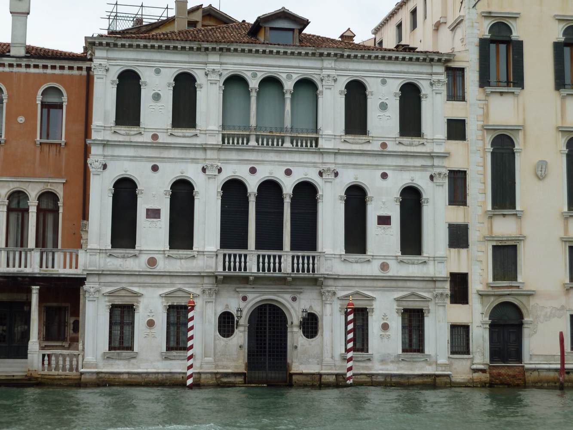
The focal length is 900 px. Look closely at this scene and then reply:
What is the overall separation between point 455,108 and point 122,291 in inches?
547

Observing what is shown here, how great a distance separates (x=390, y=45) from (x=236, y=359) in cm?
1966

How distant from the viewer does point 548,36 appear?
34.0 m

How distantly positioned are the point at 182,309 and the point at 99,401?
18.2 ft

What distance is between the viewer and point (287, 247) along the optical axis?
32.2 metres

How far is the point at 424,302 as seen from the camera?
32750 millimetres

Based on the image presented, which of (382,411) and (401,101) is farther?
(401,101)

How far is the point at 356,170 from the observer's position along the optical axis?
3297 cm

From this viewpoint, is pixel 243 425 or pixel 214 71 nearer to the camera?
pixel 243 425

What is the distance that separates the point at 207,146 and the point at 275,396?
919cm

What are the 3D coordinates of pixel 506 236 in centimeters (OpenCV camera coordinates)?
(806, 78, 3303)

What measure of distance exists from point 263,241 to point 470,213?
7.71 meters

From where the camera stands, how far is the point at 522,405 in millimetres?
28000

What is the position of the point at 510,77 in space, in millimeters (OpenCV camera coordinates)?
(8382, -5150, 33812)

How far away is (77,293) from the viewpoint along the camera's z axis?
32781 mm

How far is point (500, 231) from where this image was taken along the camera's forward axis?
33.2 m

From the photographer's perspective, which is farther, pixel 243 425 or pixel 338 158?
pixel 338 158

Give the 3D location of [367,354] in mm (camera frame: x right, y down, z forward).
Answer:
(2887, 4969, 32219)

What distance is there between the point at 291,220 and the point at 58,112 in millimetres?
9366

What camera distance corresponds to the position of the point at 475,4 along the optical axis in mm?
33688

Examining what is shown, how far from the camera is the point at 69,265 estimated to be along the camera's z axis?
31438 millimetres
